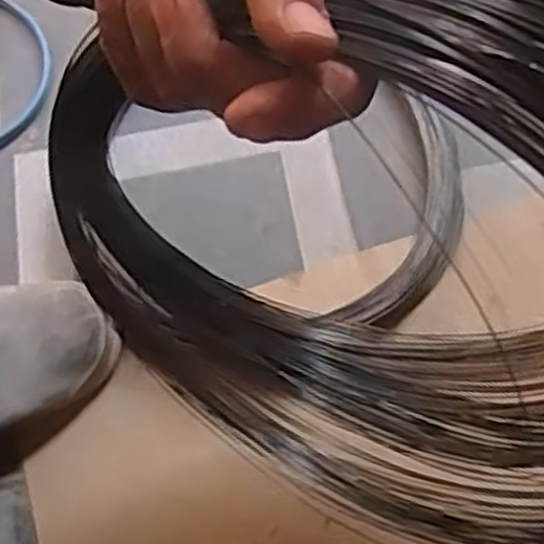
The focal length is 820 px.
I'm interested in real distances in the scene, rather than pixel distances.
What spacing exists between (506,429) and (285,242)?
24.6cm

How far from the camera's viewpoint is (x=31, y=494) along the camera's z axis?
1.893 ft

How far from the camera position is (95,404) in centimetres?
59.6

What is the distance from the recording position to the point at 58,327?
58.1cm

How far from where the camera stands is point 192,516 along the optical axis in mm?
565

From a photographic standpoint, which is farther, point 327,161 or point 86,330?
point 327,161

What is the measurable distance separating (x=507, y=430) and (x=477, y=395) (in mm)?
27

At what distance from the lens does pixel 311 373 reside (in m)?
0.486

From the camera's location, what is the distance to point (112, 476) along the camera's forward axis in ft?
1.904

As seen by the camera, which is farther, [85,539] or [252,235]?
[252,235]

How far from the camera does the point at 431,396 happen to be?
0.471 meters

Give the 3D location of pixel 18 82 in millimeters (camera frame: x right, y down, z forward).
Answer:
(-214, -162, 708)

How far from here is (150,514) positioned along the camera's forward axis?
1.868ft

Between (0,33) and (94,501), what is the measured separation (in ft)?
1.385

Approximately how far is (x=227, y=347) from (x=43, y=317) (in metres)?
0.169

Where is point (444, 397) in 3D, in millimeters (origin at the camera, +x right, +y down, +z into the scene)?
(99, 72, 468)

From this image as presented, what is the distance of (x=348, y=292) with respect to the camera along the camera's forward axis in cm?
61.1

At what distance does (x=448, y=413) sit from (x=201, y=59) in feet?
0.950

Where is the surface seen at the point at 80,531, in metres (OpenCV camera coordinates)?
(-0.126, 0.171, 0.567)

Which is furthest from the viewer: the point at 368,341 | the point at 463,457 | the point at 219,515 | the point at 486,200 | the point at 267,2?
the point at 486,200

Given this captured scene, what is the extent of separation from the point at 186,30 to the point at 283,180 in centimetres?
41.5

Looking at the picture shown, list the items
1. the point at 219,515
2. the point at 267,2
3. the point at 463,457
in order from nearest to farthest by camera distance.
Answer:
the point at 267,2, the point at 463,457, the point at 219,515

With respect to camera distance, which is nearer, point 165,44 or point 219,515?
point 165,44
